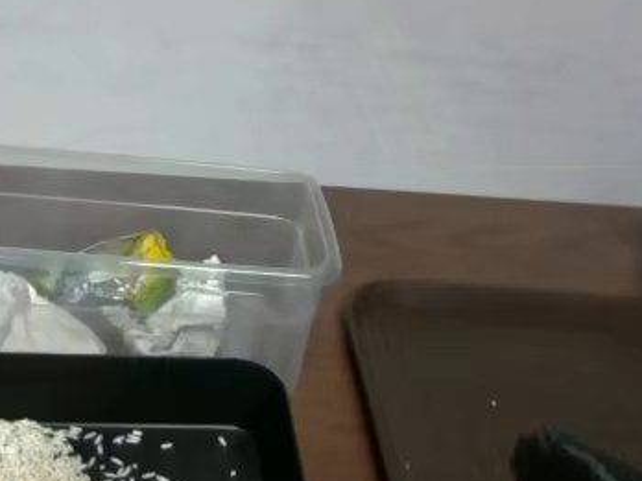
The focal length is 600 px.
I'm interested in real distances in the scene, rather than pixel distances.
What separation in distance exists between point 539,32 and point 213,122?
324mm

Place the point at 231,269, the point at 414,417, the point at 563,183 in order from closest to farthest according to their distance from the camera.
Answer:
the point at 231,269 < the point at 414,417 < the point at 563,183

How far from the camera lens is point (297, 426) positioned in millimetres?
342

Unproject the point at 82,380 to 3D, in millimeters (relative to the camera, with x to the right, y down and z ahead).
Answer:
(-127, 74, 302)

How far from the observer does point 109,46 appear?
0.537 m

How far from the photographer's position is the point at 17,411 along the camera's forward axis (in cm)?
30.0

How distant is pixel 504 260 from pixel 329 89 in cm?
23.0

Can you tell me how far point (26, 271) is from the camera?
10.88 inches

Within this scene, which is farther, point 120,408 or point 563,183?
point 563,183

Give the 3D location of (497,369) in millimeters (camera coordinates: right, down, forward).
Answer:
(116, 87, 419)

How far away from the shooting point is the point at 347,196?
0.632 meters

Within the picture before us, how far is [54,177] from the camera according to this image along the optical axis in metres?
0.401

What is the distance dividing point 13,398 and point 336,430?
0.179 meters

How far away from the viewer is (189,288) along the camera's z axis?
293mm

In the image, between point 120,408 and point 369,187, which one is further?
point 369,187

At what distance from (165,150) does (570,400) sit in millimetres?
418

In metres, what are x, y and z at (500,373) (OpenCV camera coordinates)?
(0.117, 0.088, 0.416)

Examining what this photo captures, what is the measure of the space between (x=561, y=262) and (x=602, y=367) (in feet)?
0.513

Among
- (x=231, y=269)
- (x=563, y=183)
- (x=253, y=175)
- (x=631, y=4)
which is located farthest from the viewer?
(x=563, y=183)

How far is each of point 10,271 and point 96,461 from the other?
0.345 ft

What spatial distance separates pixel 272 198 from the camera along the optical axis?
0.412m

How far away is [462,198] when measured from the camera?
0.673m

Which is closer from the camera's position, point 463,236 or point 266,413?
point 266,413
